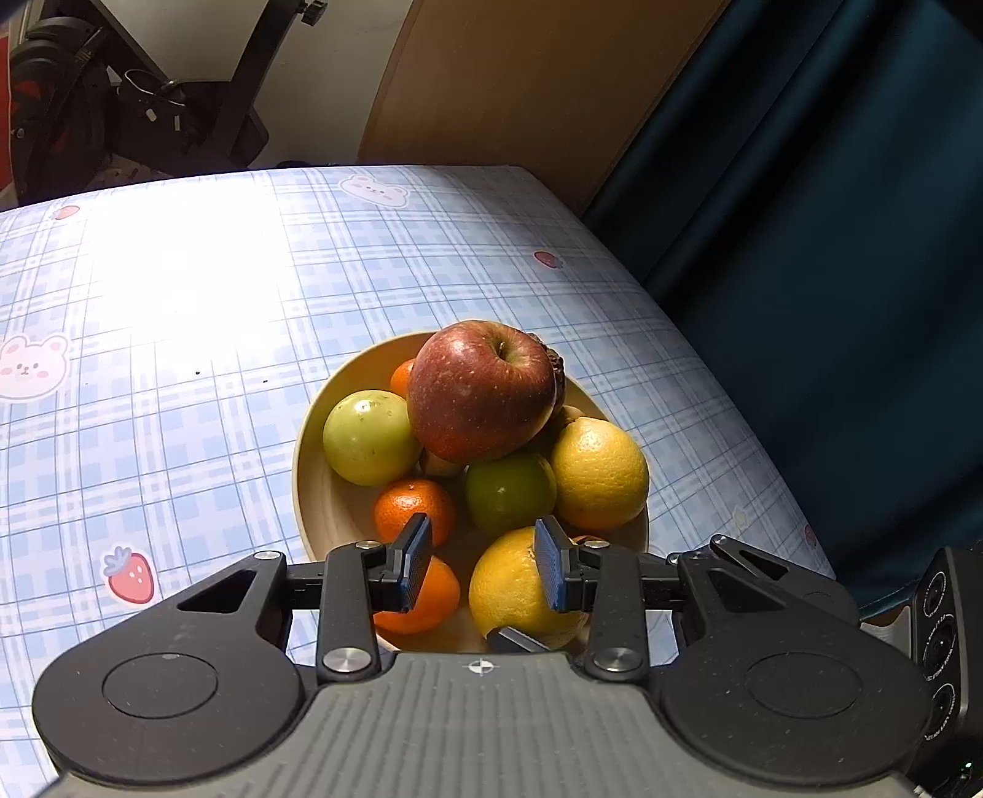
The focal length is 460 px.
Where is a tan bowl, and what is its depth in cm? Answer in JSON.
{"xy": [313, 430], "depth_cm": 21.3}
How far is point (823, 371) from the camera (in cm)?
38.2
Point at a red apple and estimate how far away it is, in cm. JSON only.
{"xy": [482, 393], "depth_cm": 18.2}
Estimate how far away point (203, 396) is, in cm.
22.1
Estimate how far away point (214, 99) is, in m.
0.641
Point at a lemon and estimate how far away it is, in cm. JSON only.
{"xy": [598, 472], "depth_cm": 23.7}
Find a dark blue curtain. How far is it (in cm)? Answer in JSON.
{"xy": [798, 245], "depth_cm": 37.6}
